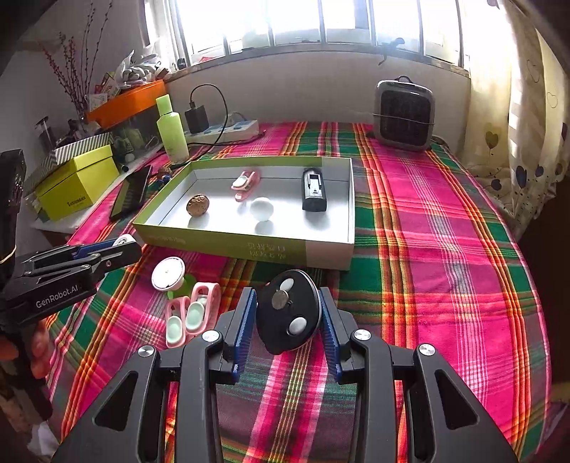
- Say the depth of the black disc at (288, 315).
- The black disc at (288, 315) is at a depth of 104 mm.
- Say the depth of the plaid cloth at (428, 285).
- The plaid cloth at (428, 285) is at a depth of 160 mm.
- Say the depth of the point at (375, 270).
- The point at (375, 270) is at a depth of 180 mm.
- Say the depth of the point at (273, 158).
- The point at (273, 158) is at a depth of 278 mm.
